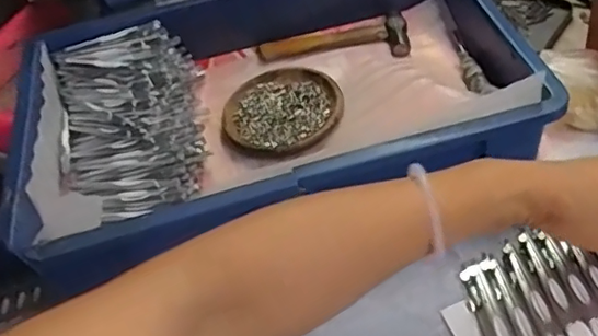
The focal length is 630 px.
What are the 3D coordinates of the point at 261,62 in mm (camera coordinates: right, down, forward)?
(-38, -113, 688)

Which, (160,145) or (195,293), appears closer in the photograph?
(195,293)

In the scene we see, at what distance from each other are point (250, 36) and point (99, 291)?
0.424 metres

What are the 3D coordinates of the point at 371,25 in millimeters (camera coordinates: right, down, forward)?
(81, -155, 682)

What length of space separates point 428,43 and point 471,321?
13.06 inches

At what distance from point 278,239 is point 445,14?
391 mm

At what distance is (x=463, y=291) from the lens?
1.470 feet

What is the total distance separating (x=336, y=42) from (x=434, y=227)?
362 mm

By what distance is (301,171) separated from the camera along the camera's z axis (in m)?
0.460

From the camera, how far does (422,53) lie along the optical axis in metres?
0.652

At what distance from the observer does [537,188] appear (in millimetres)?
365

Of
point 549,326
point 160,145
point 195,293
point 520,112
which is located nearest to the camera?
point 195,293

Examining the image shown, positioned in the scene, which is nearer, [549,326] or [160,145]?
[549,326]

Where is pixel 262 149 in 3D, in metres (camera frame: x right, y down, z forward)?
(-0.030, -0.016, 0.564)

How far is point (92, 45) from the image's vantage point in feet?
2.134

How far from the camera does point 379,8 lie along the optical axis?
69.0cm

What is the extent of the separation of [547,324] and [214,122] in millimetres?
353

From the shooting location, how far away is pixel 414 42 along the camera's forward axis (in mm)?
664

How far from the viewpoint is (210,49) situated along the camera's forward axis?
0.689 m

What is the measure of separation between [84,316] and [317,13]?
46.6 centimetres

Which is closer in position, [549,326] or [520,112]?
[549,326]

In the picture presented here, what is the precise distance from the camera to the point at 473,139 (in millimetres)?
458

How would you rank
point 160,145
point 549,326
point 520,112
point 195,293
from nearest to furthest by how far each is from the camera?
point 195,293, point 549,326, point 520,112, point 160,145
